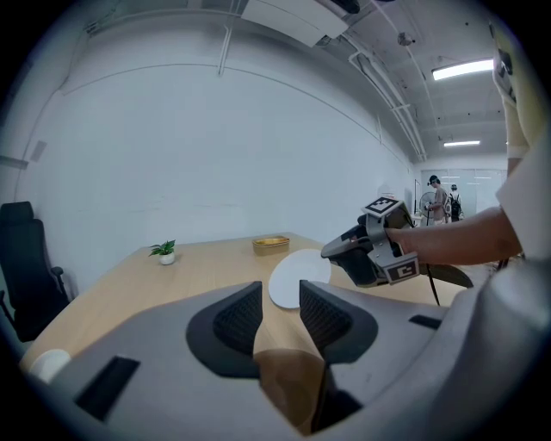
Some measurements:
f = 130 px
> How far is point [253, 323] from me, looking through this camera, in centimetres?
9.2
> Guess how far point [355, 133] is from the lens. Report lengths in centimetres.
144.2
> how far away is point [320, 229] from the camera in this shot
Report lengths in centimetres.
121.8
